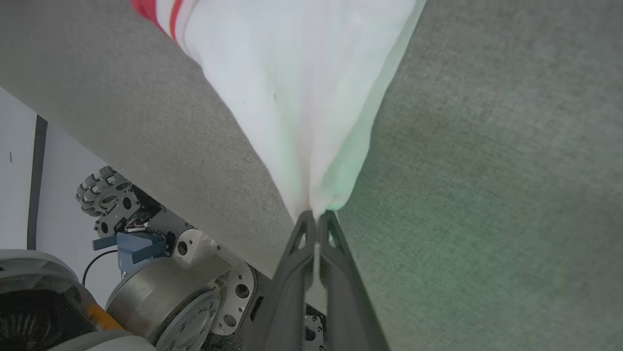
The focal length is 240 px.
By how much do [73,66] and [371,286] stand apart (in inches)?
9.72

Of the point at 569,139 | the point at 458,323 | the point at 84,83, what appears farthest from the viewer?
the point at 84,83

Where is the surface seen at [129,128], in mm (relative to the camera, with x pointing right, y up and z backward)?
(-119, 31, -154)

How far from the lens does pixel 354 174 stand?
0.100m

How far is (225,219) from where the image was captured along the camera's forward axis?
0.139 meters

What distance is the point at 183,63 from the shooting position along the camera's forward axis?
127 mm

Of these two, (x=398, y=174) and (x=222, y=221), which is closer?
(x=398, y=174)

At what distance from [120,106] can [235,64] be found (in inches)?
4.29

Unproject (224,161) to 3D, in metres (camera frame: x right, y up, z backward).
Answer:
(-0.047, 0.008, -0.130)

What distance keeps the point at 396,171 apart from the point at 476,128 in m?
0.033

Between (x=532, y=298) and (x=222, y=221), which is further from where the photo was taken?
(x=222, y=221)

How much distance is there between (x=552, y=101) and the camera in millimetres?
78

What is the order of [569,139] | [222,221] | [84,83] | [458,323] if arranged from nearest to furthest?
[569,139]
[458,323]
[222,221]
[84,83]

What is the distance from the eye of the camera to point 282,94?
0.311ft

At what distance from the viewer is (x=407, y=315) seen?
0.365 feet

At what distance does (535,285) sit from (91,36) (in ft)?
0.918

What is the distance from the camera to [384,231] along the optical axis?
0.107 meters

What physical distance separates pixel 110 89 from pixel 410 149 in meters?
0.188

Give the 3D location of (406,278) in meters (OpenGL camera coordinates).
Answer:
(0.043, -0.046, -0.108)

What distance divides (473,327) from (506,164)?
72mm

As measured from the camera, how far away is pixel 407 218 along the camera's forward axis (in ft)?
0.335

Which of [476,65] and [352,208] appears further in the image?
[352,208]

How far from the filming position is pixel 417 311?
10.9 centimetres
